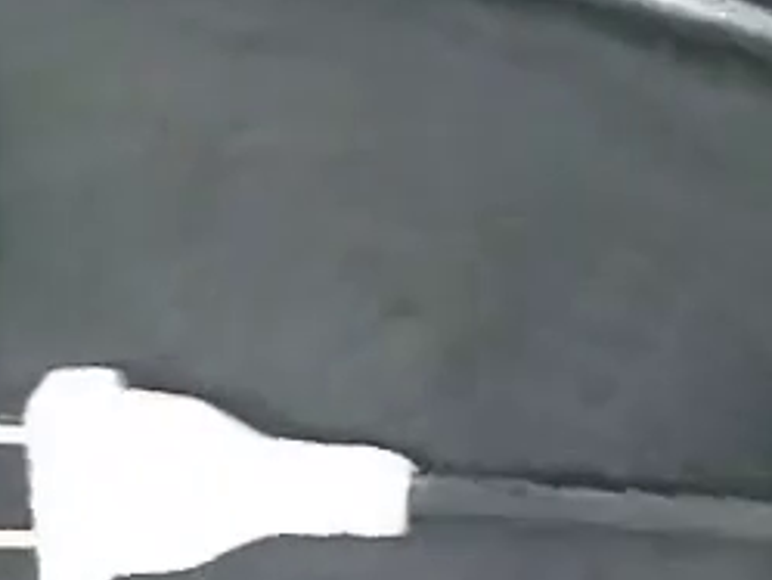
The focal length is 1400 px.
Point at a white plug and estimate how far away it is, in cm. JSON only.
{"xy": [147, 479], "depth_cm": 16.6}
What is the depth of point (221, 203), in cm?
15.4
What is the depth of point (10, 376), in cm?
16.3
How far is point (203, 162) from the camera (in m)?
0.153
